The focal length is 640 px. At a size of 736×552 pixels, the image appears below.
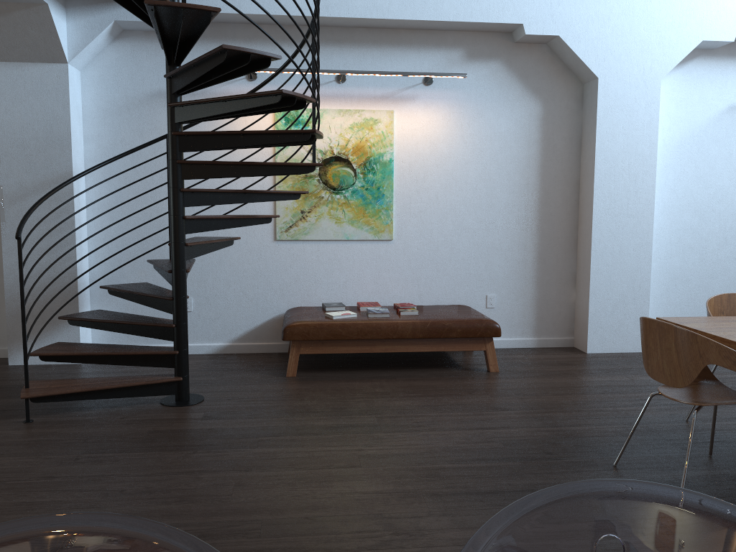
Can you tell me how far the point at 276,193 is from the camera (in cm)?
476

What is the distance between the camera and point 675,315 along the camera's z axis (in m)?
6.42

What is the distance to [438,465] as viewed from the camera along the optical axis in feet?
11.1

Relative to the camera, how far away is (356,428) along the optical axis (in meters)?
3.95

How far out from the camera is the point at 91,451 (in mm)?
3566

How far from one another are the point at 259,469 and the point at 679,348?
2.15m

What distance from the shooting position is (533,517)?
2.49 feet

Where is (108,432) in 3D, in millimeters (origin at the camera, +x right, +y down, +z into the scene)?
(-1571, 948, 3864)

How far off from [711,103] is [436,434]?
4611 millimetres

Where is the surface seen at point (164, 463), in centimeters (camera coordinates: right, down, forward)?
(-108, 100, 340)

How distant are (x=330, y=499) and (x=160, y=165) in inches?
151

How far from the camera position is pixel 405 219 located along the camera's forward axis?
6.02 metres

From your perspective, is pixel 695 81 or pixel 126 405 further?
pixel 695 81

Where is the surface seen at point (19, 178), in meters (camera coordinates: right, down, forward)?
(-2.92, -0.82, 5.34)

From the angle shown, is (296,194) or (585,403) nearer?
(585,403)

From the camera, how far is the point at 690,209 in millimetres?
6313

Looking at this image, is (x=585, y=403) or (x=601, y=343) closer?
(x=585, y=403)

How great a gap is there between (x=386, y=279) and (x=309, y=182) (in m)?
1.16

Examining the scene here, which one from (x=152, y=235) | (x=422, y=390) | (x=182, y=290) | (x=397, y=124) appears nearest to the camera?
(x=182, y=290)

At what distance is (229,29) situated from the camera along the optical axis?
568cm

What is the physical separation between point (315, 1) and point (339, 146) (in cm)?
189

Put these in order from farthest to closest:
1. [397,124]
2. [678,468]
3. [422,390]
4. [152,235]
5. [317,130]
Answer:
1. [397,124]
2. [152,235]
3. [422,390]
4. [317,130]
5. [678,468]

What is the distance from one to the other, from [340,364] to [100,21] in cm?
350
